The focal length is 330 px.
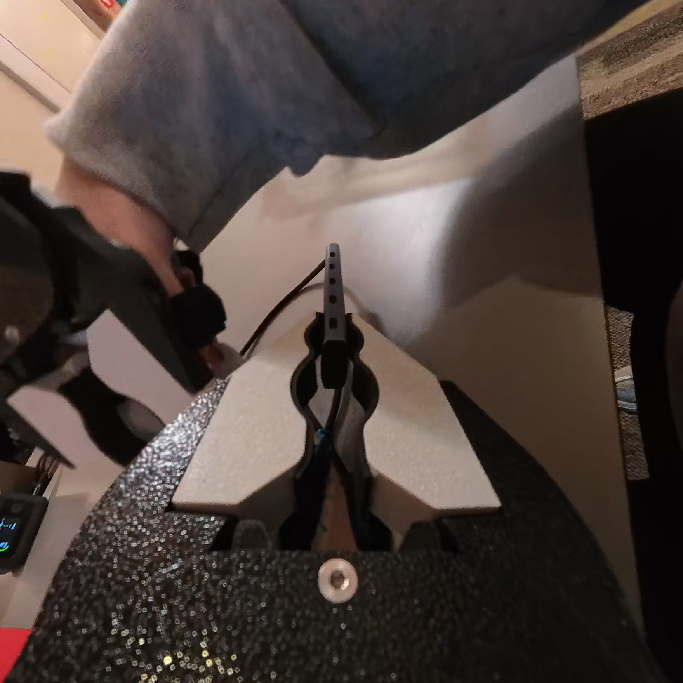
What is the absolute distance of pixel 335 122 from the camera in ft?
0.472

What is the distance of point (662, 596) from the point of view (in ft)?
0.312

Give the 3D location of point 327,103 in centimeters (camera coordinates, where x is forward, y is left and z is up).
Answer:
(13.6, 0.6, 9.5)

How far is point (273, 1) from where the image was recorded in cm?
11.2

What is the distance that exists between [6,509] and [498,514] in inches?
20.55

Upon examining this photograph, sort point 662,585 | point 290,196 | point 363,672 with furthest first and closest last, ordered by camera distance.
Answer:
point 290,196
point 662,585
point 363,672

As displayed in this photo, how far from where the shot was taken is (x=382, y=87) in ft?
0.470

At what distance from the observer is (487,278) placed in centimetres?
17.2

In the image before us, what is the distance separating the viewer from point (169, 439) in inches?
2.95

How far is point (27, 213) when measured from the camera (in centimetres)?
10.7

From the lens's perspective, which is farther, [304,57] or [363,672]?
[304,57]

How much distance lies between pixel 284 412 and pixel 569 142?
20.7 cm

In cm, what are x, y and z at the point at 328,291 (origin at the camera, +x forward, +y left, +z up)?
(14.5, 0.6, 2.1)

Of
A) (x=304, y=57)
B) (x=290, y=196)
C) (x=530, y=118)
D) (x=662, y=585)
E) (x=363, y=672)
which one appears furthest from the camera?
(x=290, y=196)

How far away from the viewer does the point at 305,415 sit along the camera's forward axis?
0.196 m

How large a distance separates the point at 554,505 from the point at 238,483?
62 mm

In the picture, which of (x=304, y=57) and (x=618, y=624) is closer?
(x=618, y=624)

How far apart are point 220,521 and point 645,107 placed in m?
0.370

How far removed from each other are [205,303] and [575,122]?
0.705 ft

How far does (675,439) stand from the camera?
133mm

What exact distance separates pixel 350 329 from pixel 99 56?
14.0 cm

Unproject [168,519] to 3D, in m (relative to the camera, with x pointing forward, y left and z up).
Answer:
(0.059, 0.032, -0.033)
